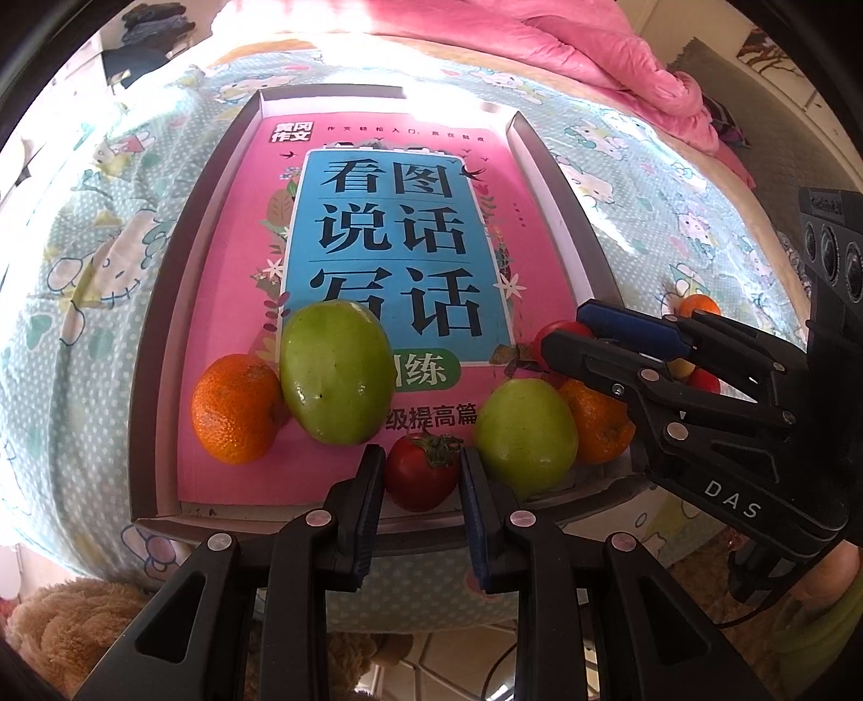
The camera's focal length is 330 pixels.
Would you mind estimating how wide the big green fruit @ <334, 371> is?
3.9 cm
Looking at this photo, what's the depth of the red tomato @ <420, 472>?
10.4 cm
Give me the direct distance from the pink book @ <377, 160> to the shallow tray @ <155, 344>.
17.4 cm
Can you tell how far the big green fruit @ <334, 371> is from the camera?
10.2 cm
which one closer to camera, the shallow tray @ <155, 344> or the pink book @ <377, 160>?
the shallow tray
